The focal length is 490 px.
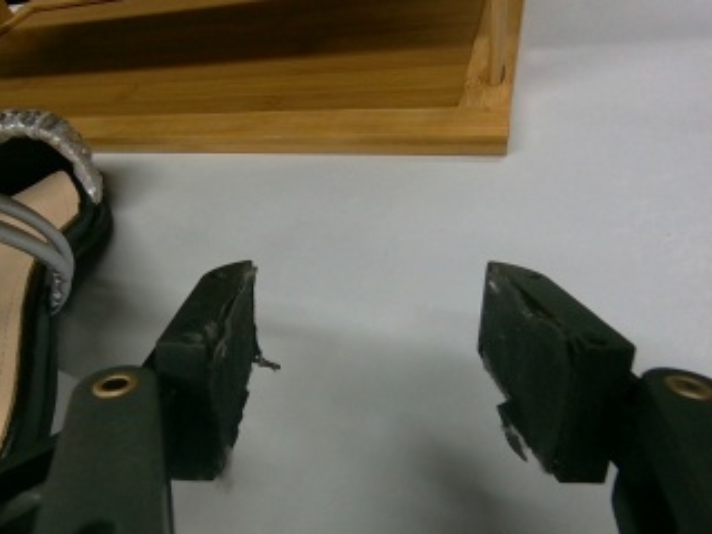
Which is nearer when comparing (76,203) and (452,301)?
(452,301)

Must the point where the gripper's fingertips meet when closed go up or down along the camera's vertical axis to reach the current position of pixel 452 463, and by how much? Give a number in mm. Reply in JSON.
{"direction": "down", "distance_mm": 42}

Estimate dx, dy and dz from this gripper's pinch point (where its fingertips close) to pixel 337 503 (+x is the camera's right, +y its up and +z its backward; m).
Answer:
(-0.007, -0.052, -0.006)

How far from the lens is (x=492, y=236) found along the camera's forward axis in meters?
0.17

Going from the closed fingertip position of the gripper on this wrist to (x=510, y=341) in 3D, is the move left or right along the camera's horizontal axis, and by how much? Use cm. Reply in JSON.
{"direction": "right", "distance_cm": 2.6}

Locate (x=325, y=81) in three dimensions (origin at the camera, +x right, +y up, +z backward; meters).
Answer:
(-0.015, 0.094, -0.244)

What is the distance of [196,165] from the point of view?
0.23m

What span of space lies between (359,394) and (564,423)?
7.2 cm

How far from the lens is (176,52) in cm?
31.0

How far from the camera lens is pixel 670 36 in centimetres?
22.2

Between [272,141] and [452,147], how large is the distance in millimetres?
79

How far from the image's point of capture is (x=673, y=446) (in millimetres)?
57

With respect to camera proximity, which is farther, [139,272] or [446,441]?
[139,272]

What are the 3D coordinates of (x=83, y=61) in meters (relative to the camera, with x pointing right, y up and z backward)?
(-0.196, 0.149, -0.335)

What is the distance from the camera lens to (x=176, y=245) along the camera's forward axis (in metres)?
0.19

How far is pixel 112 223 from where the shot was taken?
0.686ft

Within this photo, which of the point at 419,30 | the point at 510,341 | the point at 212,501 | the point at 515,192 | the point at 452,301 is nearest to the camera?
the point at 510,341

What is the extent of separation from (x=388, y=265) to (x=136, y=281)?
9.8 centimetres

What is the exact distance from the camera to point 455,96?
8.37 inches

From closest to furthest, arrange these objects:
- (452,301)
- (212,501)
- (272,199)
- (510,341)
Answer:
(510,341) < (212,501) < (452,301) < (272,199)

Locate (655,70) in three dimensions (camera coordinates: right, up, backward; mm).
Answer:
(125, 82, -209)

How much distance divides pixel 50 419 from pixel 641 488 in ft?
0.37

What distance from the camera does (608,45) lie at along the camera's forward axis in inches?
8.91

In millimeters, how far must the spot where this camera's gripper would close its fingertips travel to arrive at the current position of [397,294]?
45

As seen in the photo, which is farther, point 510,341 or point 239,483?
point 239,483

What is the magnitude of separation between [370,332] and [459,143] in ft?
0.29

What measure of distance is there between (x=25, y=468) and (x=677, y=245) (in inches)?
6.63
